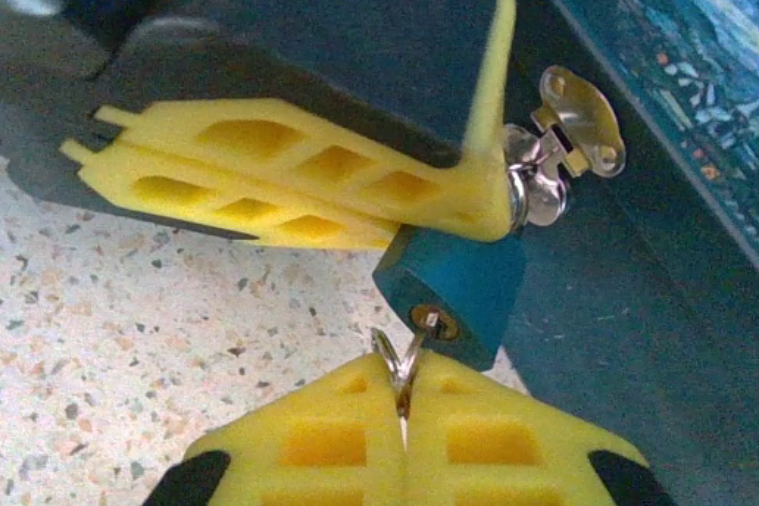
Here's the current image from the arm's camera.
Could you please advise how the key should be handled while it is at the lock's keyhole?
Grip firmly, turn gently
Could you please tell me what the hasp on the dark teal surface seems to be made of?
It seems to be made of shiny metal.
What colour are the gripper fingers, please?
The gripper fingers are yellow.
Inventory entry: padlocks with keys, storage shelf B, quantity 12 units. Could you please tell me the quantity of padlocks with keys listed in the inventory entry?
The listed quantity is 12 units.
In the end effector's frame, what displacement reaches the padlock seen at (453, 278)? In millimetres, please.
right by 7 mm, up by 19 mm, forward by 3 mm
